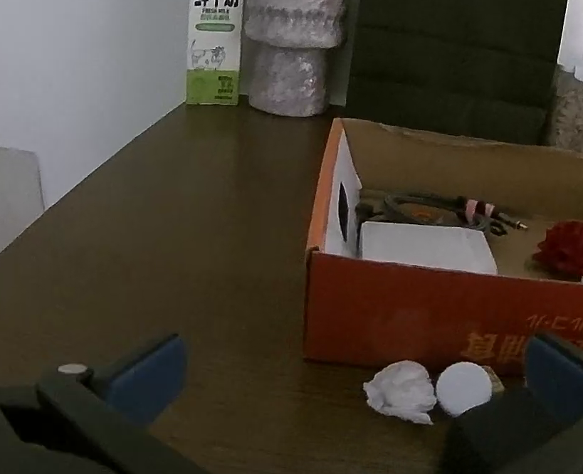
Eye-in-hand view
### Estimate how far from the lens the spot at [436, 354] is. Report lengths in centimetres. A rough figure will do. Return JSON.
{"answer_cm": 28}

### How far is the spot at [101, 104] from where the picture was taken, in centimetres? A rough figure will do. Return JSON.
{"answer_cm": 85}

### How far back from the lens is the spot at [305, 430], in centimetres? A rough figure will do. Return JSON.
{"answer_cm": 25}

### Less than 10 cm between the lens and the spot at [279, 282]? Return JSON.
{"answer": false}

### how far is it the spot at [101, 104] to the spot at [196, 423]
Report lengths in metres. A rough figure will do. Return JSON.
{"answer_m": 0.73}

